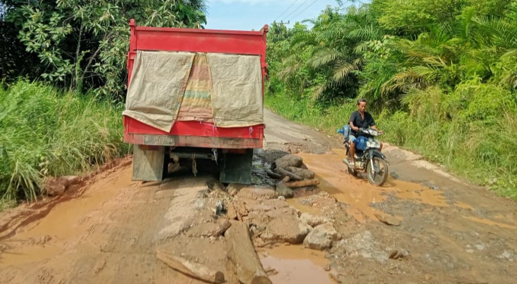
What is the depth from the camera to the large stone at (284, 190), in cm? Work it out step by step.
Opposite edges: (275, 191), (293, 191)
Real size parallel to the image plane ≈ 27.7 cm
Apparent size = 293 − 275 = 18 px
Focal length ≈ 410 px
Distance from the camera = focal length × real size ÷ apparent size = 410 × 27.7 ÷ 18 = 630.9 cm
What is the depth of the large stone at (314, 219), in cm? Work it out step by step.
Opposite edges: (300, 215), (329, 221)
Real size parallel to the image plane ≈ 37.0 cm
Apparent size = √((329 − 300)² + (221 − 215)²) = 30 px
Distance from the camera = focal length × real size ÷ apparent size = 410 × 37.0 ÷ 30 = 505.7 cm
